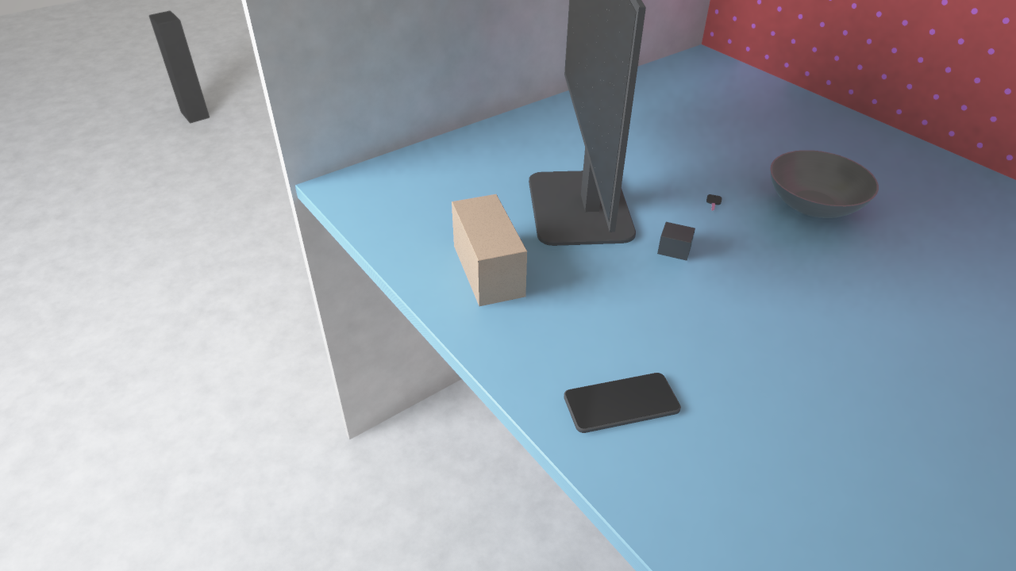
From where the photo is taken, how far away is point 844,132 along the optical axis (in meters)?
1.480

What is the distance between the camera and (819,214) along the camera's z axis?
47.54 inches

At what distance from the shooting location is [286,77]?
118.9 centimetres

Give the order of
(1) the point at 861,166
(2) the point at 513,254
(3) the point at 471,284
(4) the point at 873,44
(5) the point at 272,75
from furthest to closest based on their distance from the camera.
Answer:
(4) the point at 873,44
(1) the point at 861,166
(5) the point at 272,75
(3) the point at 471,284
(2) the point at 513,254

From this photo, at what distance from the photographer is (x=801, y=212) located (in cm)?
123.4

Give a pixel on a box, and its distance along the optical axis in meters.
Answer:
[489,250], 1.026 meters

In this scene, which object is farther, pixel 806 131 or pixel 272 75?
pixel 806 131

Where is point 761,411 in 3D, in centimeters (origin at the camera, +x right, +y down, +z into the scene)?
(33.5, 16.7, 92.2)

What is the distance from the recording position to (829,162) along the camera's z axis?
1.308 meters

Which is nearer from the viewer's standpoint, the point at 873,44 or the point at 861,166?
the point at 861,166

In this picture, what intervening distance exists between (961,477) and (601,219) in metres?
0.643

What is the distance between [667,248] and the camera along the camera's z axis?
1153 mm

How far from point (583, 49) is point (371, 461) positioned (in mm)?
1155

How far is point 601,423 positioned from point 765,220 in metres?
0.565

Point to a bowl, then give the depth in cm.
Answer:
[822,183], 131.2 cm

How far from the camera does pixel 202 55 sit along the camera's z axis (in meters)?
3.621

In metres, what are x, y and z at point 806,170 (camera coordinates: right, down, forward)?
(0.563, -0.217, 1.320)

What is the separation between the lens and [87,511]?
167.3 centimetres

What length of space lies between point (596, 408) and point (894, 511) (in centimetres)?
36.4
